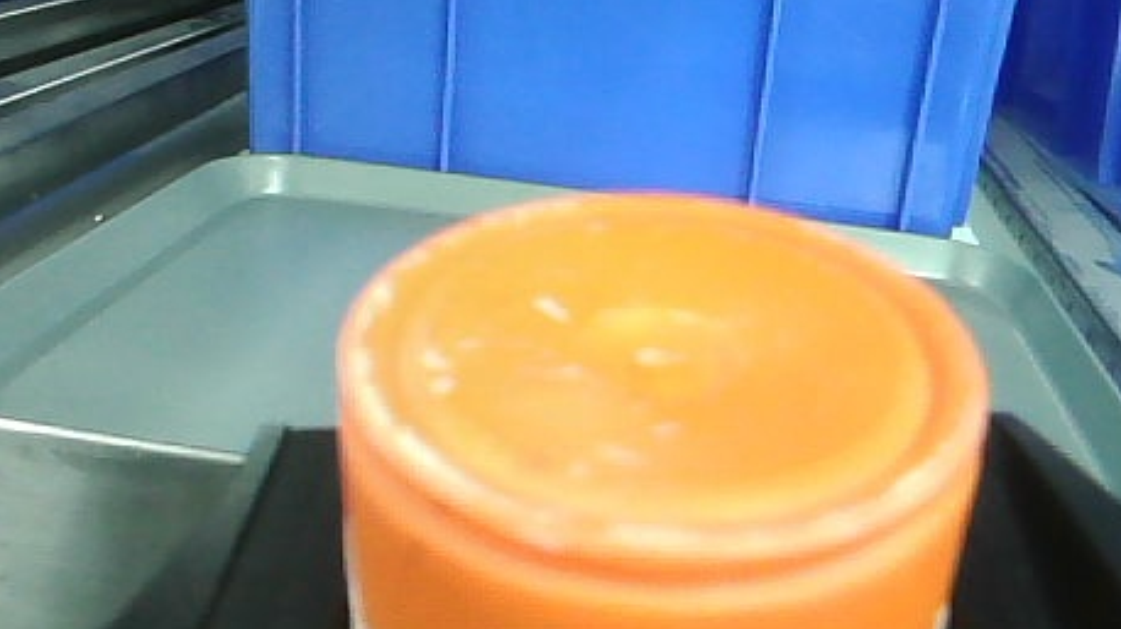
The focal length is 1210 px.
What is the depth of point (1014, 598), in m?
0.106
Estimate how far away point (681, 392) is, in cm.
8.2
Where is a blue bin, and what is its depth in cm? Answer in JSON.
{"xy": [622, 15], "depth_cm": 51.4}
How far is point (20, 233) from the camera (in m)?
0.472
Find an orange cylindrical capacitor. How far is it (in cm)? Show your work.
Pixel: (666, 407)
Edges: (343, 495), (975, 495)
Span in pixels = 975 - 343 = 632 px
True span ≈ 4.2 cm
Distance from the camera = focal length × true span / span in pixels = 1210 × 4.2 / 632 = 8.0 cm
